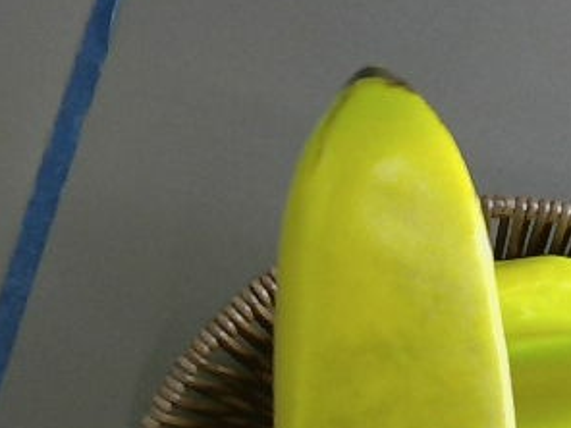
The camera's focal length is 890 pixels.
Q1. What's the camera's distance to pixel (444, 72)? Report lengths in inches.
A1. approx. 12.1 inches

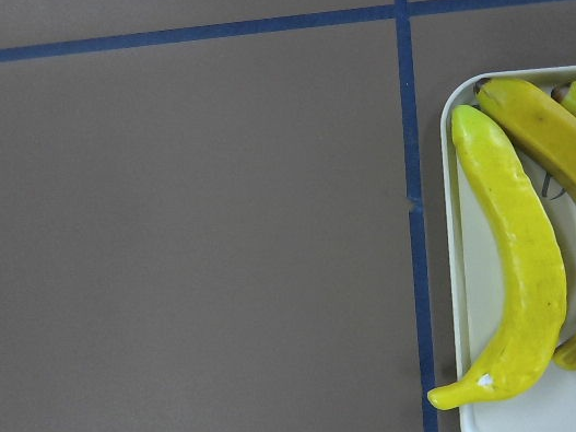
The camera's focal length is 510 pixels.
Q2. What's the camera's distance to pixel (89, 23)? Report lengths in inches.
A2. approx. 15.3 inches

